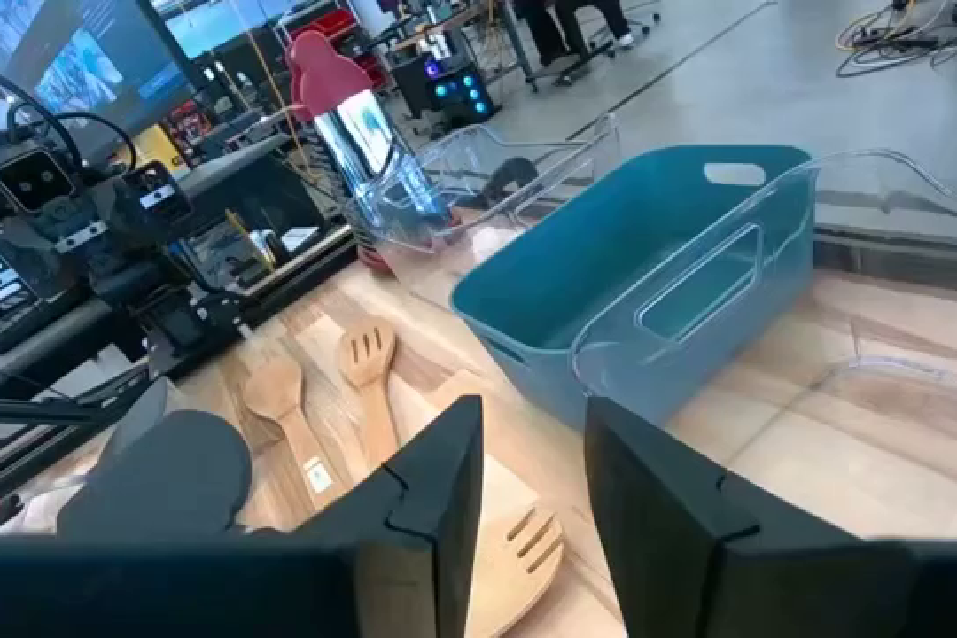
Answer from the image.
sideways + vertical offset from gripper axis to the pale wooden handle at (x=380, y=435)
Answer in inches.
3.3 inches to the left / 6.5 inches down.
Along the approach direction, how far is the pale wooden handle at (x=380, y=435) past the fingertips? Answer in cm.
Around 26.4 centimetres.
